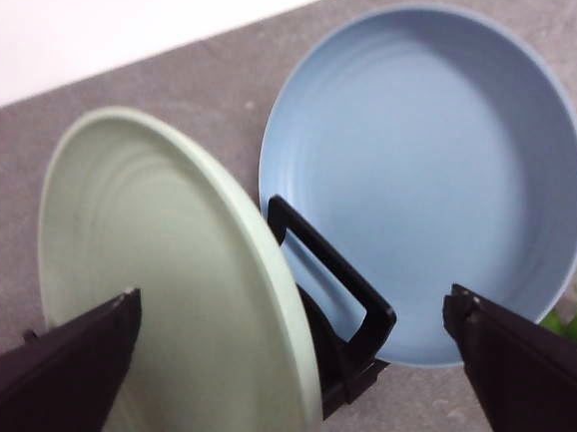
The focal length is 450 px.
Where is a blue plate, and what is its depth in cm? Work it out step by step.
Location: (424, 142)
Edge pixels: (325, 38), (544, 315)
Span in pixels = √((544 - 325)² + (315 - 38)²) = 353 px
Physical span ≈ 19.7 cm
Distance from the camera = focal length · physical span / span in pixels = 450 · 19.7 / 353 = 25.1 cm
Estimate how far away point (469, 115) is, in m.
0.251
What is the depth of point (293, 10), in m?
0.605
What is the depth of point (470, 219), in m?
0.253
